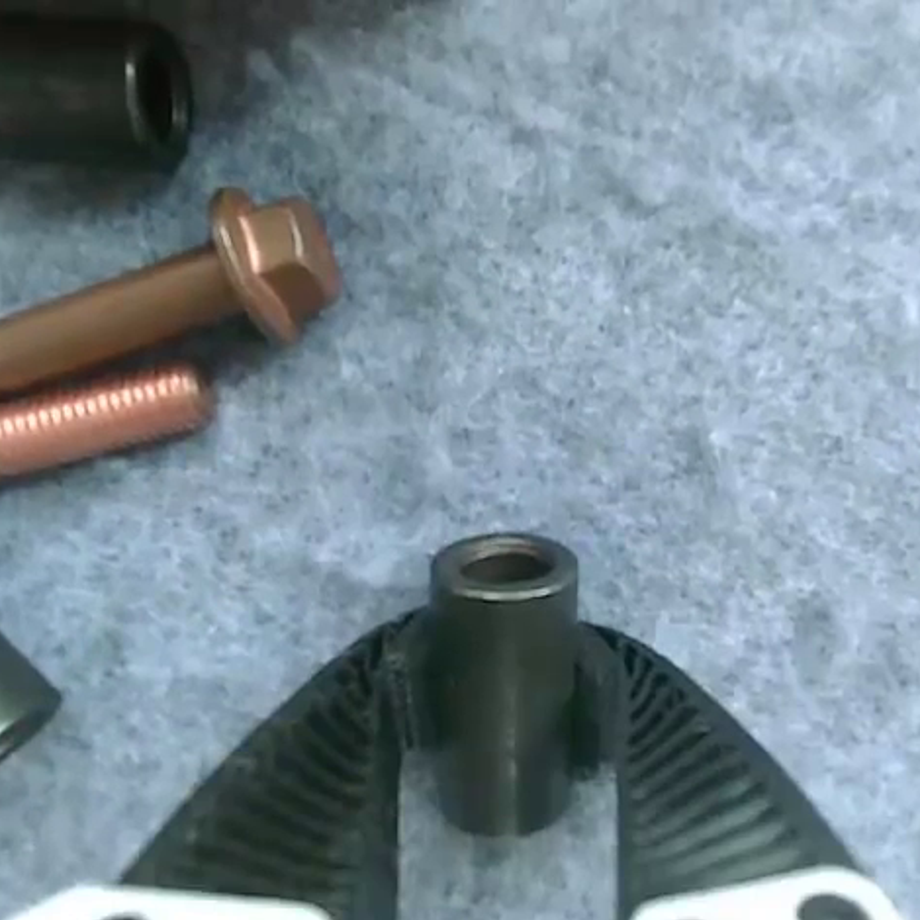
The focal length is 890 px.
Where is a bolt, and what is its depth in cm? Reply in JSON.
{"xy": [265, 265], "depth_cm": 11.8}
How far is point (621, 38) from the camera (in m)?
0.137
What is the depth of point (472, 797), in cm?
11.2
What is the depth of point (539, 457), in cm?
13.3
